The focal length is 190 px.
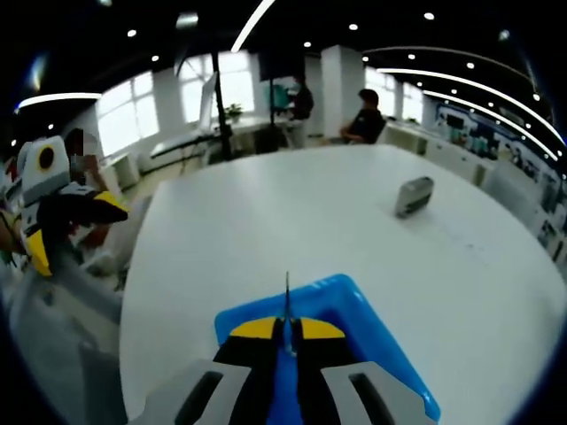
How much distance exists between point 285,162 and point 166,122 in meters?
3.83

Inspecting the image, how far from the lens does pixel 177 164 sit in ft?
11.07

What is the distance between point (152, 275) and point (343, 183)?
446 millimetres

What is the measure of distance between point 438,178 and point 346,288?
0.68 metres

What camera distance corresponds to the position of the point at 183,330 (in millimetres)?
164

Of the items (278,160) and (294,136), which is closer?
(278,160)

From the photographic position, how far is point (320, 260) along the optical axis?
24.8 cm

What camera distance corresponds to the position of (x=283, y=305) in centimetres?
14.7

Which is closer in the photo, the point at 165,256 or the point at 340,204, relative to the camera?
the point at 165,256

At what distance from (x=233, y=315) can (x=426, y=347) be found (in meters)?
0.20

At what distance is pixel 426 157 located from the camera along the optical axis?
6.105ft

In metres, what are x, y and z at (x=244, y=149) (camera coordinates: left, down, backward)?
(0.593, -1.101, -2.498)

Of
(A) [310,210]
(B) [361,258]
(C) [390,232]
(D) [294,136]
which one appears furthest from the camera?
(D) [294,136]

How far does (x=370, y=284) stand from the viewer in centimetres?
21.0

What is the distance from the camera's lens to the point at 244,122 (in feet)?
6.89

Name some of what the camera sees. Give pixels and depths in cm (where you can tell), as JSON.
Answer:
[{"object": "tweezers", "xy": [286, 297]}, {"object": "container", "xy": [363, 319], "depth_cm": 13.3}]

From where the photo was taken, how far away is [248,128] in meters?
1.76

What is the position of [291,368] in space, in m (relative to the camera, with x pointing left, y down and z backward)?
(-0.004, 0.130, -0.135)
